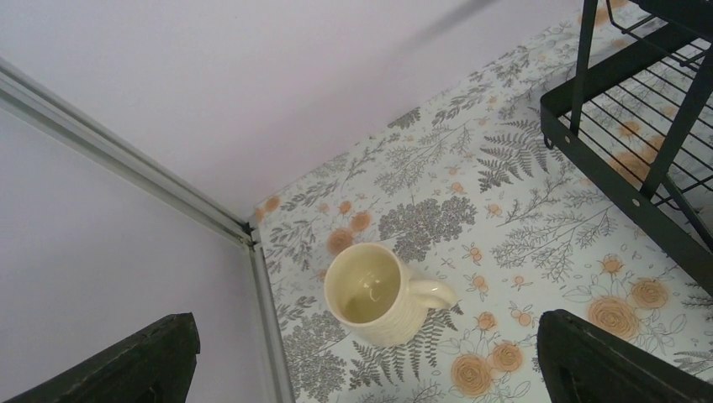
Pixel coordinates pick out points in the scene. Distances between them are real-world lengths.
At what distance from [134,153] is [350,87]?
0.300 metres

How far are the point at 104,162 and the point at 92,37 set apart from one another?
0.142m

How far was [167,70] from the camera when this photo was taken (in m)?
0.416

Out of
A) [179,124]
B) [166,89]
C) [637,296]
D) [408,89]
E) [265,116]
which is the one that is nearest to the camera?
[637,296]

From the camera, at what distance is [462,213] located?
0.464m

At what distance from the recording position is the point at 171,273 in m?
0.449

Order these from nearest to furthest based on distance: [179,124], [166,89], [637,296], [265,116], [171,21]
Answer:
[637,296], [171,21], [166,89], [179,124], [265,116]

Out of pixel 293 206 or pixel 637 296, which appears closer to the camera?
pixel 637 296

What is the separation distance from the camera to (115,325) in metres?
0.343

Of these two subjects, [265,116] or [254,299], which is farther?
[254,299]

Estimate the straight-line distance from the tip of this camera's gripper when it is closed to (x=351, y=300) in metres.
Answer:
0.359

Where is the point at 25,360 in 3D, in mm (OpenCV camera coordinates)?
(-243, 117, 264)

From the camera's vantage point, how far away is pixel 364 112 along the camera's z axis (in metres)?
0.560

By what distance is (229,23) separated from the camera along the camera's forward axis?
0.401 metres

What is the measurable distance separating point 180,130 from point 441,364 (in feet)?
1.412

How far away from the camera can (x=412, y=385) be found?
389 mm

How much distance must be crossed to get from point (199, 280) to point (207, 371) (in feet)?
0.401

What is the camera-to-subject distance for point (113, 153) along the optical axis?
17.27 inches

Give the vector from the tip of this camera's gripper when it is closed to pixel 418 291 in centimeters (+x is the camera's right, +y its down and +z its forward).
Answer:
(5.8, 5.7, 26.9)

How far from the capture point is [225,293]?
0.526 m

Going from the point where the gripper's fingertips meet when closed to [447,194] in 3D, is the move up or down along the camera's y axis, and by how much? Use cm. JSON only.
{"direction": "up", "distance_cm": 4.3}

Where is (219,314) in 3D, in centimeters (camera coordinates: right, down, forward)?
(-18.6, 15.4, 48.9)

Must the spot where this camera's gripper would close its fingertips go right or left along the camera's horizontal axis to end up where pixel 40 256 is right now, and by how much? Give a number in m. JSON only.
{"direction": "left", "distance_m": 0.278}

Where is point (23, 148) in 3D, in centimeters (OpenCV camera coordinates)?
(-32.7, -5.1, 35.3)

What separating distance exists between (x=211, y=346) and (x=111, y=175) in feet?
0.791

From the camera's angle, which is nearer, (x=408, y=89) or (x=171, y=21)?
(x=171, y=21)

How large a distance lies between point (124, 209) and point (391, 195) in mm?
340
